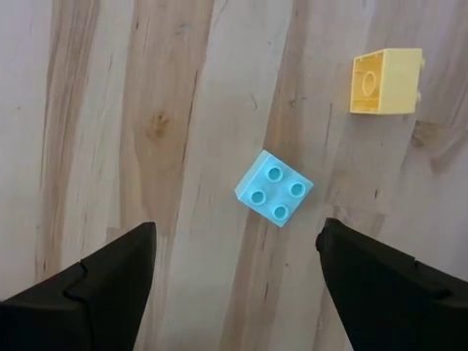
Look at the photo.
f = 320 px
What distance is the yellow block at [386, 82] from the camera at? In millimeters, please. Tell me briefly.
Around 157 mm.
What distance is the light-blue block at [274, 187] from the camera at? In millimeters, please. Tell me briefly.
Around 179 mm.
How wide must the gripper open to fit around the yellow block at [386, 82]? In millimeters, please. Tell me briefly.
35 mm wide.
